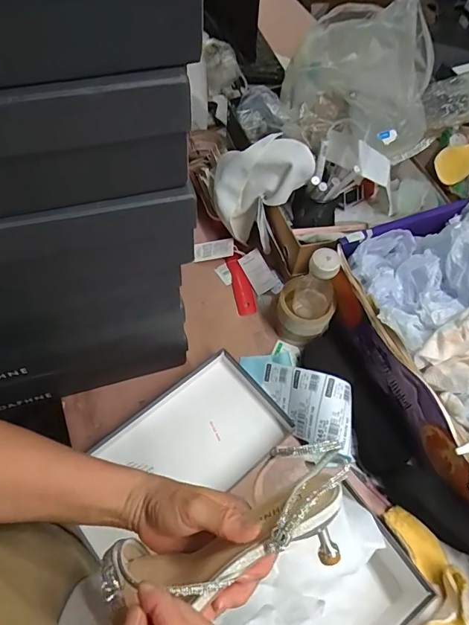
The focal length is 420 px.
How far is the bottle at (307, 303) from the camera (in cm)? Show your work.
Edge pixels: (332, 248), (287, 342)
Real size: about 15.8 cm
Apparent size = sqrt((332 - 287)^2 + (342 - 248)^2) = 104 px
Depth = focal length * real size / apparent size = 420 * 15.8 / 104 = 63.8 cm
